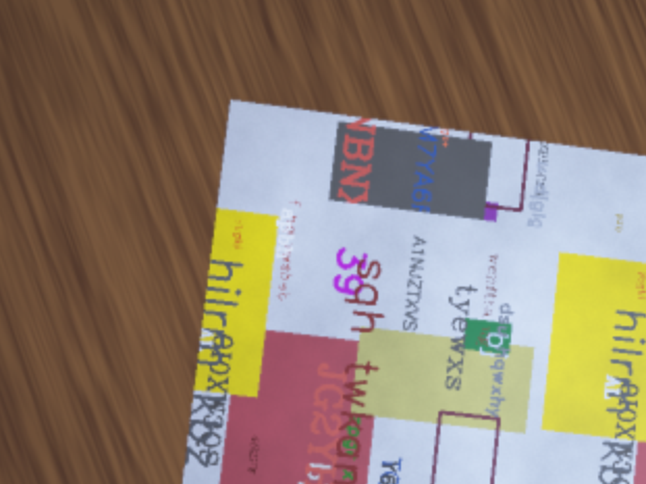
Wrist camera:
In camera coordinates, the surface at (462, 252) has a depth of 0.318 m.
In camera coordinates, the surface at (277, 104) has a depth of 0.317 m.
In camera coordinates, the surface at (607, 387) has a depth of 0.319 m.
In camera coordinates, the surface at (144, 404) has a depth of 0.296 m.
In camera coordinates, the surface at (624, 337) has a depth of 0.322 m.
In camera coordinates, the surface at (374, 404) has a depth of 0.307 m.
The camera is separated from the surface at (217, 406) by 0.299 m.
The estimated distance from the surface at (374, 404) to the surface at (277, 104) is 0.142 m.
